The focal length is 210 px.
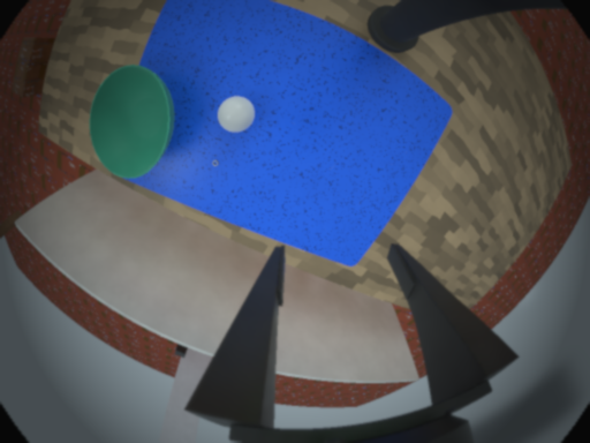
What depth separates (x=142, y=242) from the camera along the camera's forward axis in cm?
58.7

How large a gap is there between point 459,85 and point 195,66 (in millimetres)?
487

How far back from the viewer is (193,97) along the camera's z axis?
0.968 ft

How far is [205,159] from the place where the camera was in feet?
1.157

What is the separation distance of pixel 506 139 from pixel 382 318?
0.931m

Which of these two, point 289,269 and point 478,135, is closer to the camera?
point 478,135

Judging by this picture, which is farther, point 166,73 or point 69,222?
point 69,222

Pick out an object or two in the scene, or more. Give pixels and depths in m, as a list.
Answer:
- bowl [131, 121]: 0.299 m
- ball [235, 114]: 0.267 m

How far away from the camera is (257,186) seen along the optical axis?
0.381 meters

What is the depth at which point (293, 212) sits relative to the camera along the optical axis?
408mm

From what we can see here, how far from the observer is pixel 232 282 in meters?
0.688

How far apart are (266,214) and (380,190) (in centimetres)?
22.4

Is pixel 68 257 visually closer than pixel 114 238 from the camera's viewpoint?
Yes

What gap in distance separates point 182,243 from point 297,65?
66.7 centimetres

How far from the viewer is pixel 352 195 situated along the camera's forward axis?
0.391 meters

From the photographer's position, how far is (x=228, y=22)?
231 mm

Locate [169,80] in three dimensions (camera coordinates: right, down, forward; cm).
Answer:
(-21.9, -24.7, 27.4)

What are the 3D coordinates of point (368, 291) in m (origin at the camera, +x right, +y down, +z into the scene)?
(0.194, 0.185, 0.528)
